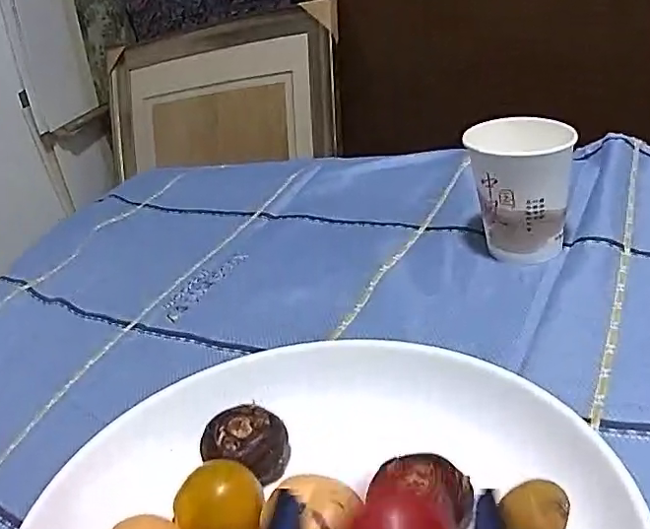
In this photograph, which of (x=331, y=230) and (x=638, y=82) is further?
(x=638, y=82)

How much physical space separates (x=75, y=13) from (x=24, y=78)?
236mm

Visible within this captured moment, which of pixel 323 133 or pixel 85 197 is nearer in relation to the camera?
pixel 323 133

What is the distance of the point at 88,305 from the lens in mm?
460

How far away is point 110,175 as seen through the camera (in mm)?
1641

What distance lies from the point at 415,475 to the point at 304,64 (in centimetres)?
117.0

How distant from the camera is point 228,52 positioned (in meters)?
1.339

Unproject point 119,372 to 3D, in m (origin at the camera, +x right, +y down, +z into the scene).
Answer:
(-0.135, 0.067, 0.375)

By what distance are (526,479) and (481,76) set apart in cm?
107.7

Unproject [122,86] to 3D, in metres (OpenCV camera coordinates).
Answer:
(-0.536, -0.480, 1.497)

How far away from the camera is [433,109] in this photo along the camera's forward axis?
123.3 cm

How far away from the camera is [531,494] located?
0.650 feet

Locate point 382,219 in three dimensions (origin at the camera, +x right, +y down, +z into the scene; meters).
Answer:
(0.045, -0.036, 0.483)

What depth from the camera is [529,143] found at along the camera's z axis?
0.371m

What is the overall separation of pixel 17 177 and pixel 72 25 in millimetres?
430

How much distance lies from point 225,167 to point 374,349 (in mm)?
429

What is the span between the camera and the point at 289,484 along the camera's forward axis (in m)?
0.219

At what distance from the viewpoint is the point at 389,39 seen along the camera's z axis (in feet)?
3.989

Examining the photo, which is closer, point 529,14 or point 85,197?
point 529,14

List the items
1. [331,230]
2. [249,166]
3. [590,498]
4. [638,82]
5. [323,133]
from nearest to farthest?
[590,498]
[331,230]
[249,166]
[638,82]
[323,133]

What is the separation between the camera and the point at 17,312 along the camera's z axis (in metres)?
0.470

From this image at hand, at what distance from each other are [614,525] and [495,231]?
9.25 inches

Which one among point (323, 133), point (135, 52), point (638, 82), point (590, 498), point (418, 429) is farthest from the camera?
point (135, 52)
